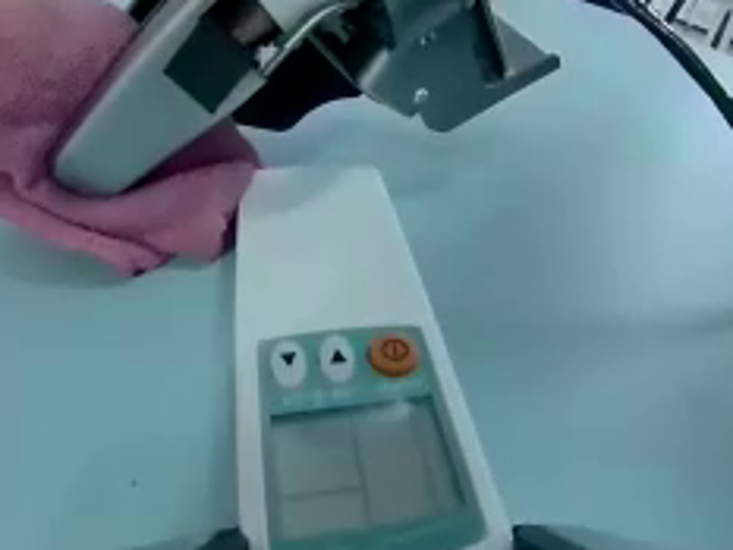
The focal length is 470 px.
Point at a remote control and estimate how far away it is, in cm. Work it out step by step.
Pixel: (347, 391)
Edges: (237, 410), (458, 382)
Apparent size = √((458 - 237)² + (410 - 382)²) = 223 px
Actual size ≈ 5.3 cm
Depth = focal length × actual size / apparent size = 470 × 5.3 / 223 = 11.2 cm
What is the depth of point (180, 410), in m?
0.126
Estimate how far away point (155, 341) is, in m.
0.141
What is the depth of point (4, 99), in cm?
11.1
